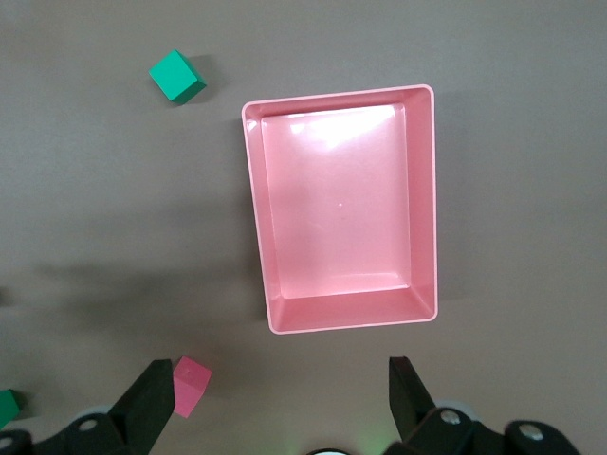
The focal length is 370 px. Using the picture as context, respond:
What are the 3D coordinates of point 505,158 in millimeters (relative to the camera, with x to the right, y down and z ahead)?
(309, -109, 565)

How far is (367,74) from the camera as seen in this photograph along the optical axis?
539 millimetres

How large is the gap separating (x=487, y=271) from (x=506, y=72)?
1.018 ft

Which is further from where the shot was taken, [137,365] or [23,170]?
[137,365]

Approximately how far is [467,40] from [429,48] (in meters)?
0.055

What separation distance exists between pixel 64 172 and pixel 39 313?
0.259m

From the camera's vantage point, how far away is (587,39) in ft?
1.718

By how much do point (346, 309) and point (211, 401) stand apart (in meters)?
0.324

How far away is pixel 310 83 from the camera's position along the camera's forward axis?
54.3cm

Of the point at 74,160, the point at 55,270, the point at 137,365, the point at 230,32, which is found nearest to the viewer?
the point at 230,32

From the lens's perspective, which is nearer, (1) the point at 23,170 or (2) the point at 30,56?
(2) the point at 30,56

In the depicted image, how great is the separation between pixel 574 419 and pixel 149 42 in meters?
0.969

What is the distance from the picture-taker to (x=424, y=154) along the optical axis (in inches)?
19.43

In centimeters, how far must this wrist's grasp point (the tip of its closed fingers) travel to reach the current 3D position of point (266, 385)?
55.2

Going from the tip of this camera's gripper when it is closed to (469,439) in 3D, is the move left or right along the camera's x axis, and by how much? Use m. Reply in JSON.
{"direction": "right", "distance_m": 0.054}

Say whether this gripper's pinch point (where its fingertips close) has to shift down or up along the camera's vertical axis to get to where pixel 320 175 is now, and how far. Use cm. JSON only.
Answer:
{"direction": "up", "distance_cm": 14.3}

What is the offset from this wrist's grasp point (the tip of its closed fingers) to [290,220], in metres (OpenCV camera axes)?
(-0.013, -0.074, 0.428)

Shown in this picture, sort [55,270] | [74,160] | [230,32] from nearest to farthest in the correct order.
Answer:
[230,32], [74,160], [55,270]

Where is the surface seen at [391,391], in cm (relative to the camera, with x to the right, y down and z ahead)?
(3.4, 6.5, 14.6)

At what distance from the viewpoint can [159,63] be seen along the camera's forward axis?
1.618ft

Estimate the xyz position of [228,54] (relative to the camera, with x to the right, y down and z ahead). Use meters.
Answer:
(-0.114, -0.256, 0.534)

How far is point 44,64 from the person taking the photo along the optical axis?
540 millimetres

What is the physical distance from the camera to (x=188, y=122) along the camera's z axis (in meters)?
0.558

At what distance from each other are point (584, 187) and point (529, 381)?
1.160 feet

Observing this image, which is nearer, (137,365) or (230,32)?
(230,32)

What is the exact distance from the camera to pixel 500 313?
2.054ft

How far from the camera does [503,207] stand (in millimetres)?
582
